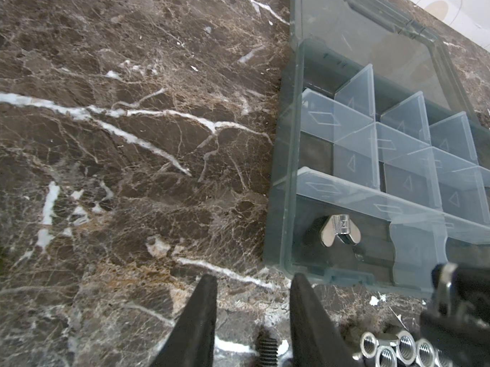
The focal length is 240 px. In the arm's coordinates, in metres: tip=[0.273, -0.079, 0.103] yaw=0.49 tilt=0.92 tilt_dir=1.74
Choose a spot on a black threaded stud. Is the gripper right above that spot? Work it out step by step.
Black threaded stud: at (266, 348)
Where the gripper would land: (198, 275)
Gap right in the image ≈ 0.050 m
Gap up in the image ≈ -0.045 m
Image right, in the arm's axes = (cos(yaw), sin(yaw)) = (cos(0.49), sin(0.49)) = (0.882, 0.471)
Image up, in the arm's axes = (-sin(yaw), cos(yaw)) = (-0.471, 0.882)
Move = gap right * image right + gap up * image up = 0.050 * (0.882, 0.471) + (-0.045) * (-0.471, 0.882) = (0.065, -0.016) m
Goal = tip + move = (0.273, -0.079) + (0.065, -0.016) = (0.338, -0.095) m
Length of the move = sqrt(0.065^2 + (-0.016)^2) = 0.067 m
Lined up (within 0.02 m)? 0.067 >= 0.02, so no
